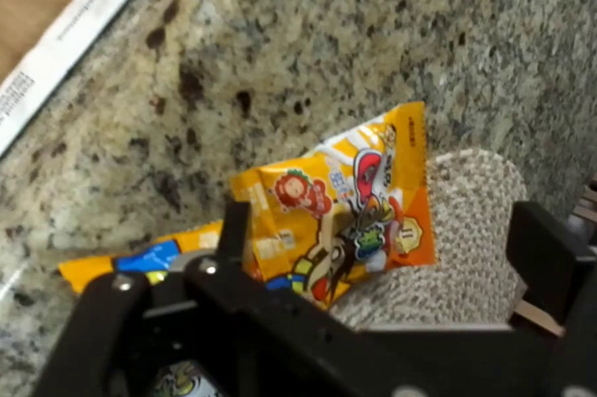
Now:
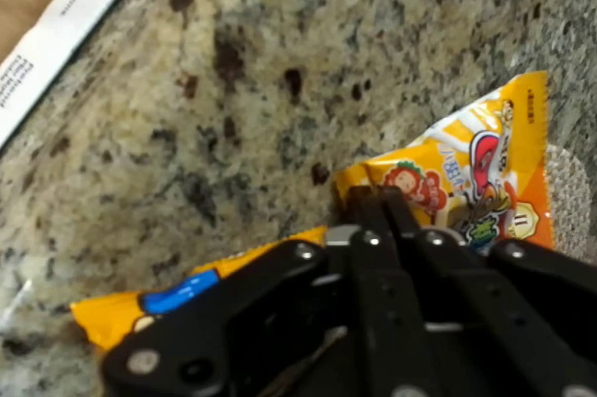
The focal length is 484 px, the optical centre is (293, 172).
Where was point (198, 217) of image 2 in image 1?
[166, 205]
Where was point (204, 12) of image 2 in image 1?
[172, 49]
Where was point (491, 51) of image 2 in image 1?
[419, 72]
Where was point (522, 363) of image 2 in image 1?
on the gripper
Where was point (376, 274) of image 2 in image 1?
on the gripper
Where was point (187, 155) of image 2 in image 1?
[157, 157]
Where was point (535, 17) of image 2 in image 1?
[460, 44]
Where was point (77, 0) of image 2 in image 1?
[71, 26]
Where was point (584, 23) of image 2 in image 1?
[509, 47]
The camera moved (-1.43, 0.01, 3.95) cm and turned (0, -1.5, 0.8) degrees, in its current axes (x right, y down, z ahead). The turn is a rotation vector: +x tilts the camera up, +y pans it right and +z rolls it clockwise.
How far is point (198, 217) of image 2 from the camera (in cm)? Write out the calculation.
In image 1: (166, 205)
Lens distortion: small
Without the rotation = (166, 205) rotated by (0, 1.5, -0.8) degrees = (180, 206)
Disparity in x = 180 − 198 = -18 px
Pixels from centre = 180 − 293 = -113 px
Depth = (focal length × move right − pixels from centre × move ahead) ÷ disparity = (484 × (-1.43) − (-113) × 3.95) ÷ (-18) = (-692.12 − (-446.35)) ÷ (-18) = -245.77 ÷ (-18) = 13.7 cm
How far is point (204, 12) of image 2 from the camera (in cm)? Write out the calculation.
In image 1: (172, 49)
Lens distortion: small
Without the rotation = (172, 49) rotated by (0, 1.5, -0.8) degrees = (184, 51)
Disparity in y = 51 − 12 = 39 px
Pixels from centre = 51 − 172 = -121 px
Depth = (focal length × move down − pixels from centre × move ahead) ÷ disparity = (484 × 0.01 − (-121) × 3.95) ÷ 39 = (4.84 − (-477.95)) ÷ 39 = 482.79 ÷ 39 = 12.4 cm
